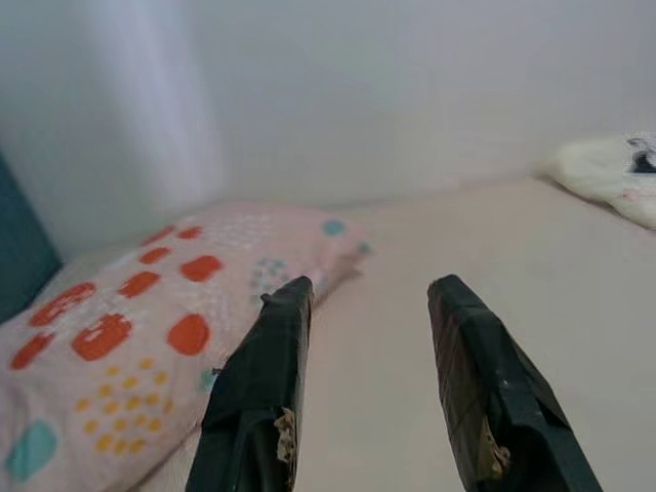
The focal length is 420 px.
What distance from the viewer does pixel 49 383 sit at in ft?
1.573

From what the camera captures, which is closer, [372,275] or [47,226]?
[372,275]

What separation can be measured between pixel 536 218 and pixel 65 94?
1.038 meters

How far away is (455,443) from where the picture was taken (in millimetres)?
84

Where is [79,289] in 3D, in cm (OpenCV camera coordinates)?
(-36.7, 7.2, 61.5)

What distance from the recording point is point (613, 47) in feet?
3.157

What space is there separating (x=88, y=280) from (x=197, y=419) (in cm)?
27.9

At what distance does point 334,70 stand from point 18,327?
743mm

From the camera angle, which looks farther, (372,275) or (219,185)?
(219,185)

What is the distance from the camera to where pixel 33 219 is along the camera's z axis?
94.2 cm

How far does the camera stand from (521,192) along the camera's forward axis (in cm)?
100.6

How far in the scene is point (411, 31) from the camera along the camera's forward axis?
0.893 m

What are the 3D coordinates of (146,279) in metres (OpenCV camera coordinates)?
(-0.265, 0.056, 0.610)

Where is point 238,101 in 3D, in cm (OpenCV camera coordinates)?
(-19.8, -30.8, 92.7)

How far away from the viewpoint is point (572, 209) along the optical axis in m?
0.905

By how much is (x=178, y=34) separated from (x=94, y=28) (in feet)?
0.538

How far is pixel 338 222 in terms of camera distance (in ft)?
2.488

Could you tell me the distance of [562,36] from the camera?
0.933m

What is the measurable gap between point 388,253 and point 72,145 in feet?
2.411

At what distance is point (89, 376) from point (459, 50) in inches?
36.25
